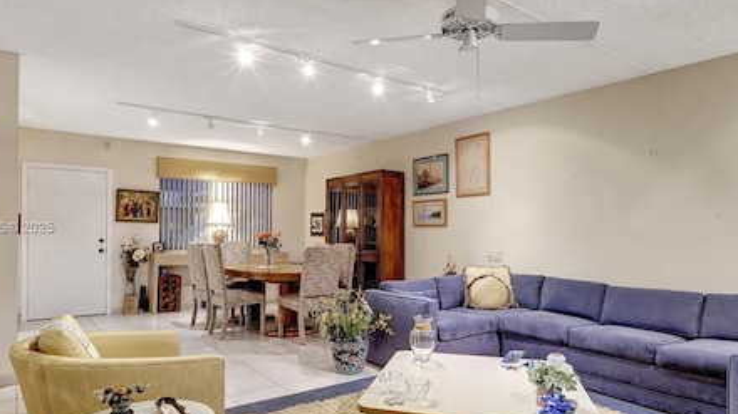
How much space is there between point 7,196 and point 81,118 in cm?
225

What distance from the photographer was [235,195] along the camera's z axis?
7.83 metres

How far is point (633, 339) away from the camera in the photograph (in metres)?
3.21

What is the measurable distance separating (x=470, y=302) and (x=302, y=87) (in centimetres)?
257

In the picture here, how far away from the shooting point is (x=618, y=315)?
12.2 feet

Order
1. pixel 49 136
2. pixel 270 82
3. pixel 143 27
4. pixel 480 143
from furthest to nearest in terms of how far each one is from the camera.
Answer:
pixel 49 136 → pixel 480 143 → pixel 270 82 → pixel 143 27

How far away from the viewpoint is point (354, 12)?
114 inches

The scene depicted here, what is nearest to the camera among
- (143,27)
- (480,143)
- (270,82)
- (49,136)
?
(143,27)

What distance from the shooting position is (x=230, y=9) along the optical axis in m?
2.85

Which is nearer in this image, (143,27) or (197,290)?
(143,27)

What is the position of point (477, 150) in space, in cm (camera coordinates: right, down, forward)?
(122, -63, 534)

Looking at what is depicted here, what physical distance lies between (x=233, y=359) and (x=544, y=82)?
3708mm

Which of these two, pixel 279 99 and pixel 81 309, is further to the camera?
pixel 81 309

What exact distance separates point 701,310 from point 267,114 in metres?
4.46

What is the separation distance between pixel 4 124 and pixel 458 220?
4.28 meters

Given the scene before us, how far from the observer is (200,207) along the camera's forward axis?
24.5ft

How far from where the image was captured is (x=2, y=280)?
3546 millimetres

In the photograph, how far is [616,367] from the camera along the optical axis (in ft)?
10.8

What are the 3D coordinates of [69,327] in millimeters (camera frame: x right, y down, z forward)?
(-1366, 555, 2155)

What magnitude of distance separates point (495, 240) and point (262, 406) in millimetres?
3023

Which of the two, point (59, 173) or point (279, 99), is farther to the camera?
point (59, 173)

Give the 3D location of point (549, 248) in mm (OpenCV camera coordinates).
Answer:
(1778, 419, 4612)

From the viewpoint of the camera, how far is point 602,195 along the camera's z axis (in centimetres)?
422
